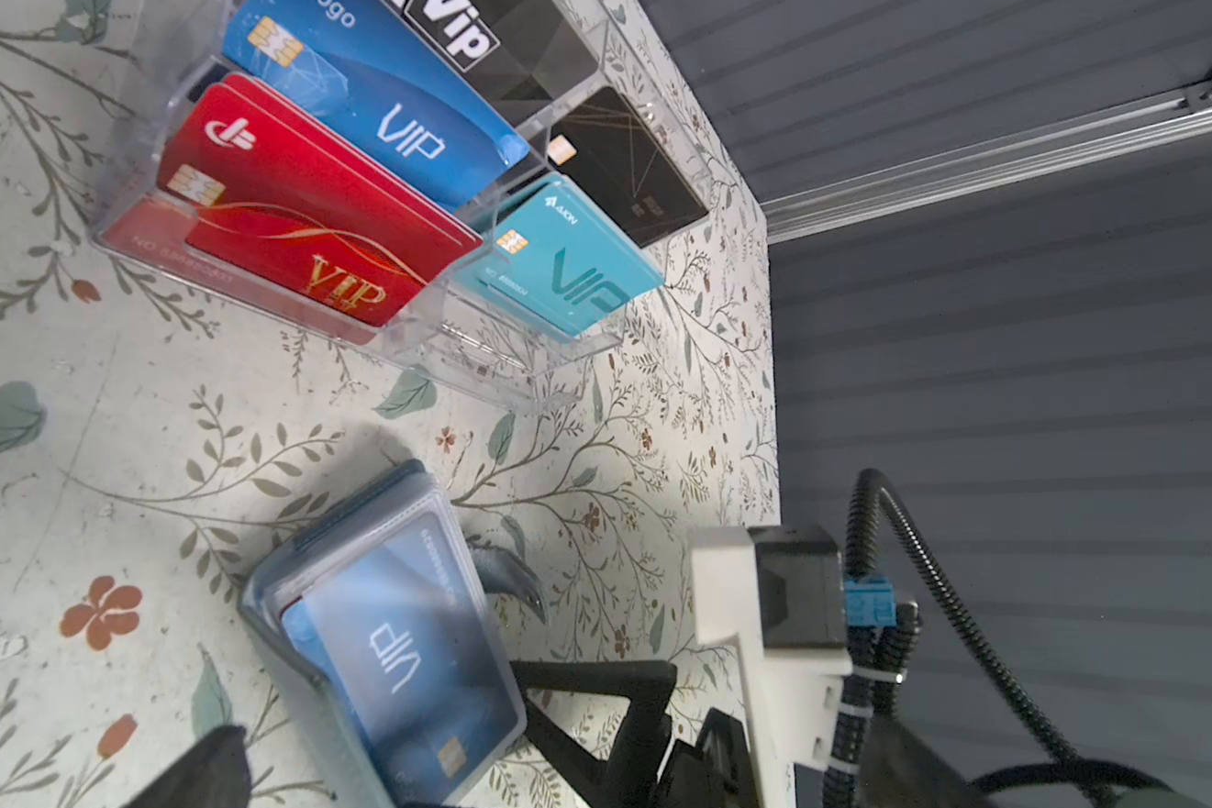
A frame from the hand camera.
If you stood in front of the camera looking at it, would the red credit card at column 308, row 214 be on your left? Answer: No
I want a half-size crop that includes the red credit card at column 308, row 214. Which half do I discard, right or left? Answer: Right
